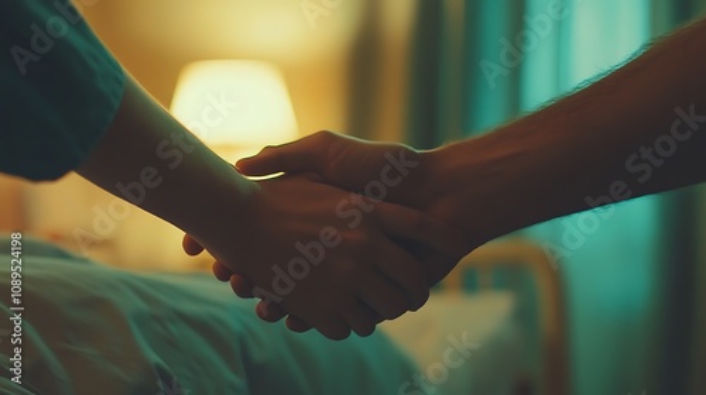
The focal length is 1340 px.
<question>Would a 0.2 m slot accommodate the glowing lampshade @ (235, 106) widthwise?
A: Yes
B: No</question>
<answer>B</answer>
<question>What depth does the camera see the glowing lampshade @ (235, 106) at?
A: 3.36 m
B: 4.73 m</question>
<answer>A</answer>
